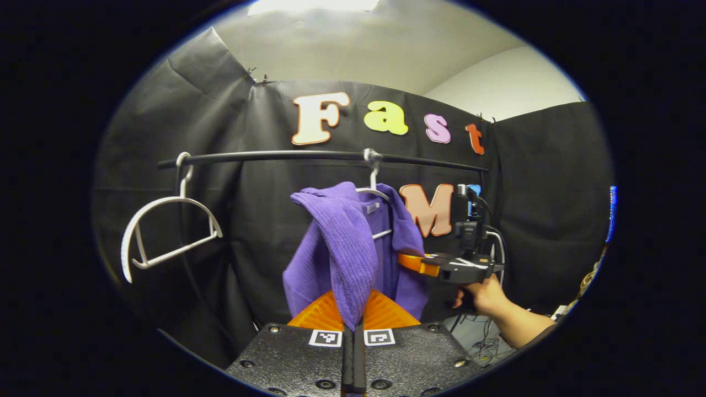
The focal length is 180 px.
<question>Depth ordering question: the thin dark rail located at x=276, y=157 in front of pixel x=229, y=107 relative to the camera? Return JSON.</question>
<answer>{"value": true}</answer>
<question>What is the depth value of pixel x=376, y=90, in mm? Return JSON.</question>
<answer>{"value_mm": 834}</answer>
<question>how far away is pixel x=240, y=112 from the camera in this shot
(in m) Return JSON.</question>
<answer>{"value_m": 0.590}</answer>
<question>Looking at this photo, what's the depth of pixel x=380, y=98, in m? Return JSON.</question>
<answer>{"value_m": 0.822}</answer>
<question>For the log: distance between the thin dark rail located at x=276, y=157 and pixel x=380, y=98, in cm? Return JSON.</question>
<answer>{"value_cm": 84.1}</answer>
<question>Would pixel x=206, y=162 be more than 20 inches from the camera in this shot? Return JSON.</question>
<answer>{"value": false}</answer>
